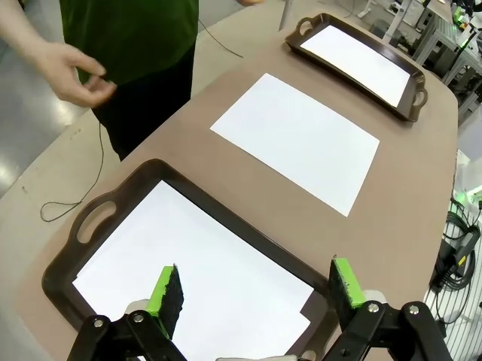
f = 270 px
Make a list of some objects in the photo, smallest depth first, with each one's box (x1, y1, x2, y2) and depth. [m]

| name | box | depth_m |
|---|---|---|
| brown serving tray | [41, 159, 337, 353] | 0.331 |
| white paper sheet | [74, 182, 313, 361] | 0.367 |
| white paper sheet | [211, 74, 379, 217] | 0.511 |
| black cable bundle | [435, 199, 482, 325] | 0.541 |
| brown serving tray | [285, 13, 428, 123] | 0.630 |
| white paper sheet | [301, 26, 410, 108] | 0.661 |

